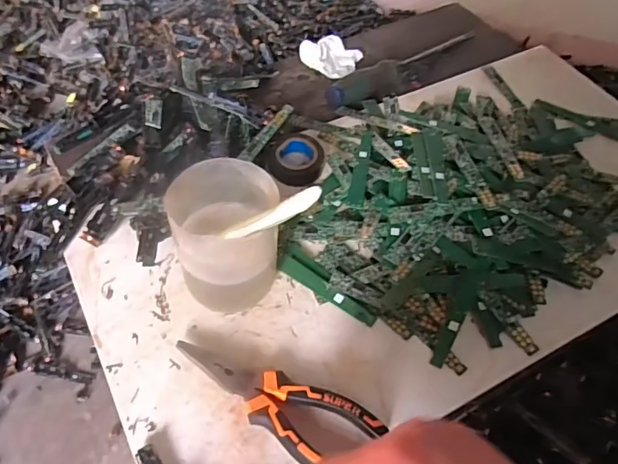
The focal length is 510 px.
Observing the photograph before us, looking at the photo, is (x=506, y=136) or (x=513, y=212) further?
(x=506, y=136)

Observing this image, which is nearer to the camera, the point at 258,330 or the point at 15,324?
the point at 258,330

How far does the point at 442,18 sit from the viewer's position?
662 mm

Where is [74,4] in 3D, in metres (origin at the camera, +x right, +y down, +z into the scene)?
(-0.584, -0.567, 1.221)

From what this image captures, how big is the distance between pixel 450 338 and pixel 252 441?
167 mm

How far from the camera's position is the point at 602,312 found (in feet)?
1.415

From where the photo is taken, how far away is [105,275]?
0.399m

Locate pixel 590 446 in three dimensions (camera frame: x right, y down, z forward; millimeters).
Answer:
(338, 260, 639)

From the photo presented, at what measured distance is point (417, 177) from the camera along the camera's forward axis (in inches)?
17.77

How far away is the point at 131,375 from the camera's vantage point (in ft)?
1.173

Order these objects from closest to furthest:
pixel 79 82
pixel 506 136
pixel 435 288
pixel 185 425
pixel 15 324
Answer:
pixel 185 425 < pixel 435 288 < pixel 506 136 < pixel 15 324 < pixel 79 82

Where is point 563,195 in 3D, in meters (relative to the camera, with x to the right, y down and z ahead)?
(0.223, -0.032, 0.466)

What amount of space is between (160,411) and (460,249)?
259mm

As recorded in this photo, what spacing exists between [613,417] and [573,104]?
38.5 cm

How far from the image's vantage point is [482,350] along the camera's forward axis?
0.403 metres

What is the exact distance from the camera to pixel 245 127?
49.2 centimetres

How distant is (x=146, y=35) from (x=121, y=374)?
106.1 cm

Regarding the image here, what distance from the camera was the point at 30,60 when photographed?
3.696ft

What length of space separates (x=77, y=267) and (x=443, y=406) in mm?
303

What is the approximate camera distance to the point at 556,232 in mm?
433

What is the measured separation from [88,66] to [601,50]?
1133 millimetres

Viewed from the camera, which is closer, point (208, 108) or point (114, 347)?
point (114, 347)

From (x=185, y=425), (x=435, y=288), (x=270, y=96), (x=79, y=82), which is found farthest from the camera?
(x=79, y=82)
